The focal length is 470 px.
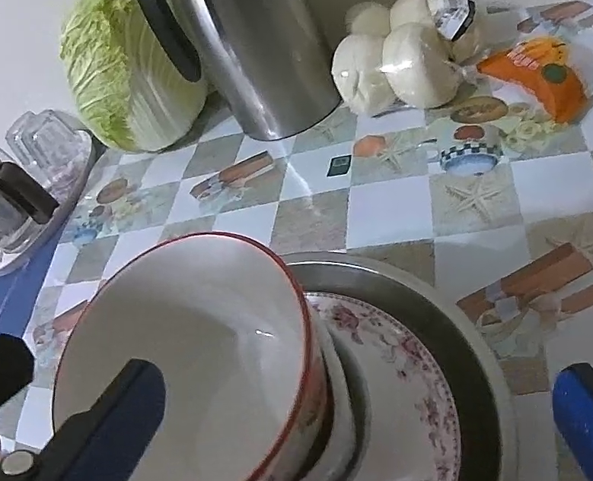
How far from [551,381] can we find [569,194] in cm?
14.1

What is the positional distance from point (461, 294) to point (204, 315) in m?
0.172

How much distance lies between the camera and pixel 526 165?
1.072 ft

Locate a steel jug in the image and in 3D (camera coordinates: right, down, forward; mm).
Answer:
[240,17], at (-54, -199, 386)

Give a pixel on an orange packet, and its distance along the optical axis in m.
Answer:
(545,69), 0.327 m

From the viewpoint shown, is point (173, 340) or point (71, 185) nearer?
point (173, 340)

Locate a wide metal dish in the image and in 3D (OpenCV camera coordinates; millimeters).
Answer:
[477,376], at (86, 67, 208)

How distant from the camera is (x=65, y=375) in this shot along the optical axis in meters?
0.173

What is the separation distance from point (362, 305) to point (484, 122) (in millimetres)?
219

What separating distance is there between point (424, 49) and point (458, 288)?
20.7 centimetres

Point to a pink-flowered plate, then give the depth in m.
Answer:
(400, 450), 0.224 m

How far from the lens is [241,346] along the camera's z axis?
0.208m

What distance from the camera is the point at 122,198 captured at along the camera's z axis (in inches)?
20.97

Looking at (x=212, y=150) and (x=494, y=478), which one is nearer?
(x=494, y=478)

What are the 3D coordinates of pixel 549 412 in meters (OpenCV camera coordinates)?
(0.139, 0.099, 0.222)

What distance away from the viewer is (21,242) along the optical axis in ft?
1.859

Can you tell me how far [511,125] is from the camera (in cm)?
35.6

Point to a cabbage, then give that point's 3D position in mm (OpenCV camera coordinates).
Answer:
[118, 69], at (-189, -174, 439)

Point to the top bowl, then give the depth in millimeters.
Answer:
(208, 350), 205 millimeters

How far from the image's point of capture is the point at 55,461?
7.3 centimetres

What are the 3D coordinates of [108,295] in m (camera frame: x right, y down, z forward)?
(-0.082, 0.024, 0.191)

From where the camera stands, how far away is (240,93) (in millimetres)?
451

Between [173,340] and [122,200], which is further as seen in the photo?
[122,200]
